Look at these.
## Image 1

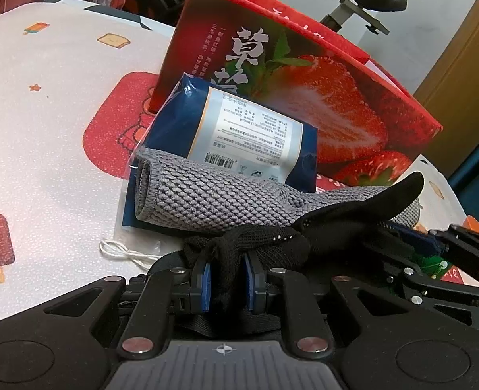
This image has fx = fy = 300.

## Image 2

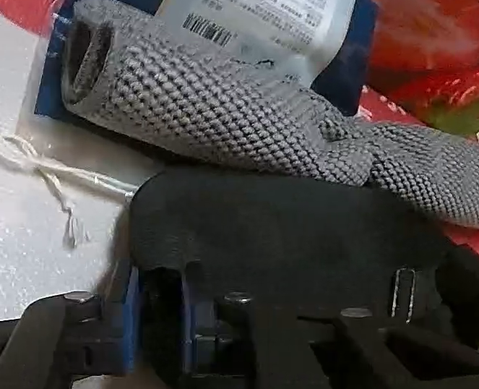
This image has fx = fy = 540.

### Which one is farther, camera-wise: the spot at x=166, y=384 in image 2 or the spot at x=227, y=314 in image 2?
The spot at x=166, y=384 in image 2.

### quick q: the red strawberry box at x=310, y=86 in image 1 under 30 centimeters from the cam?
Yes.

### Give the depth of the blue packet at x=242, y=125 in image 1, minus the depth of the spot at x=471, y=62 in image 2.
-9.3 centimeters.

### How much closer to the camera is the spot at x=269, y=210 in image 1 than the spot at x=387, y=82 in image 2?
14.8 centimeters.

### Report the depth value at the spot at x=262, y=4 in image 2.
About 23.4 centimeters.

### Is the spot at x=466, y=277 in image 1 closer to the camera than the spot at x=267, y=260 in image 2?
No.

